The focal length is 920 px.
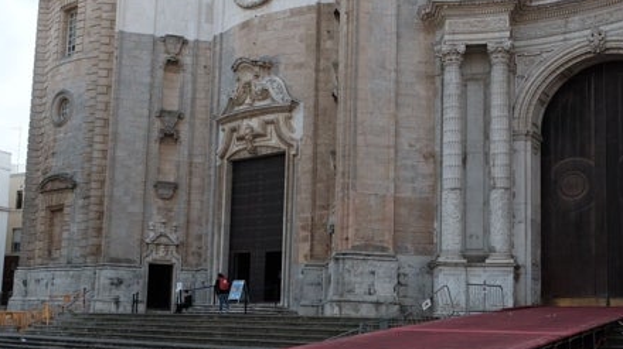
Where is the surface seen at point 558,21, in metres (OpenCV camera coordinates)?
(6.46, -4.01, 24.68)

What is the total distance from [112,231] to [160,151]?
3.48 m

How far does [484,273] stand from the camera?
2391cm

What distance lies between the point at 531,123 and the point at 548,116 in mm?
865

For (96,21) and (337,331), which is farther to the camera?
(96,21)

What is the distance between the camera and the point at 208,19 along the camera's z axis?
3444 cm

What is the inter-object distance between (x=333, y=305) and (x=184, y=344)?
4.57 meters

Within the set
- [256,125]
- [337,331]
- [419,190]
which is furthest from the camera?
[256,125]

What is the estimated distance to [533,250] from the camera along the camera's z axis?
79.9ft

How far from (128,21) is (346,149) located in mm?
12528

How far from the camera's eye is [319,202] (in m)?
29.3

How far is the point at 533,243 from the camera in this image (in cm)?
2440

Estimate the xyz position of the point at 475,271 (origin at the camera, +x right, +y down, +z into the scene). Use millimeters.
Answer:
(4224, 2536, 24053)

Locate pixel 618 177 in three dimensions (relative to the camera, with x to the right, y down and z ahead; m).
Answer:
(7.73, 0.08, 23.77)

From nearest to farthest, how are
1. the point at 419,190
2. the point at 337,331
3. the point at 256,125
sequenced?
the point at 337,331 → the point at 419,190 → the point at 256,125

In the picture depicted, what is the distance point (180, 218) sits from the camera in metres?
33.3

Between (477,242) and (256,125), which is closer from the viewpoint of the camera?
(477,242)

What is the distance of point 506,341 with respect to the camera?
43.0 feet

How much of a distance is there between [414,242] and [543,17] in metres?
6.88

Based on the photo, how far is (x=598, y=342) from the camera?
15792mm

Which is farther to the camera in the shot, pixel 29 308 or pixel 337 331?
pixel 29 308

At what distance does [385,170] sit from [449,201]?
2.00 metres

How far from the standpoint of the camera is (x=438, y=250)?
2481 cm
